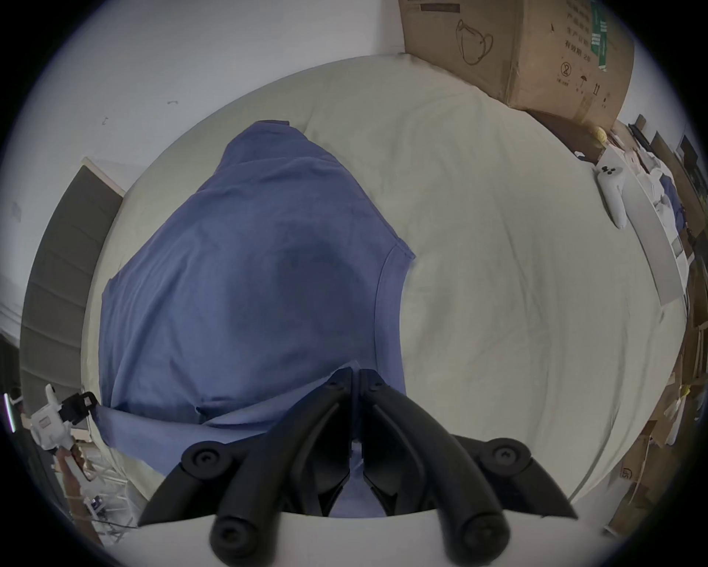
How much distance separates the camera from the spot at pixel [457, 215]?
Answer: The z-distance from the camera to the spot at pixel [457, 215] is 16.8 cm.
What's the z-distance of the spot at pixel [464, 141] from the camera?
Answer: The camera is separated from the spot at pixel [464, 141] by 20.1 cm.
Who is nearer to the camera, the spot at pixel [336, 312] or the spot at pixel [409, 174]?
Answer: When the spot at pixel [336, 312] and the spot at pixel [409, 174] are compared by distance to the camera, the closer is the spot at pixel [336, 312].
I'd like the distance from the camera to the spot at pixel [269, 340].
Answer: The spot at pixel [269, 340] appears at a camera distance of 16.4 cm.
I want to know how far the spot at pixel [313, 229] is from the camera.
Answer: The spot at pixel [313, 229] is at a depth of 18.4 cm.
